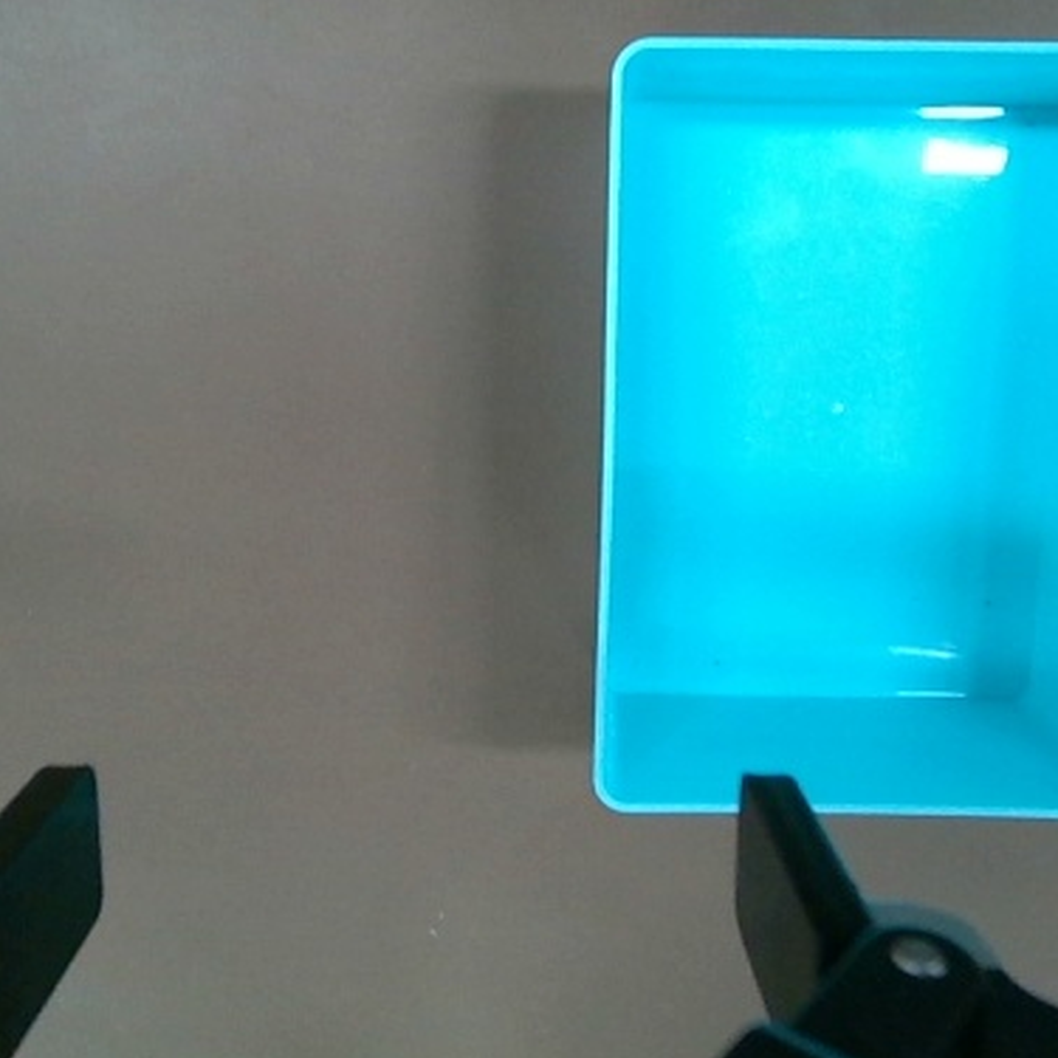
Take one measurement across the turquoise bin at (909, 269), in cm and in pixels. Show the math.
Real span ≈ 31.8 cm
Opposite edges: (903, 810), (925, 43)
Span in the image = √((925 − 903)² + (810 − 43)²) = 767 px
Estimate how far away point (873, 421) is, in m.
0.540
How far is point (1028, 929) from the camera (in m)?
0.581
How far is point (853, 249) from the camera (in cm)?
52.8
